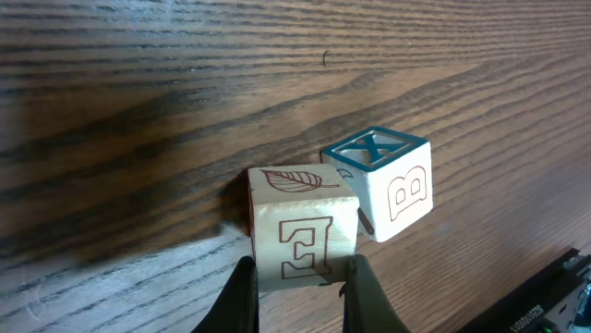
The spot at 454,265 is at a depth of 20.5 cm.
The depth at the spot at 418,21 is 12.7 cm.
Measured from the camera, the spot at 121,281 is 9.6 cm away.
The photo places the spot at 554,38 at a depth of 18.5 cm.
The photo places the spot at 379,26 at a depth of 11.7 cm.
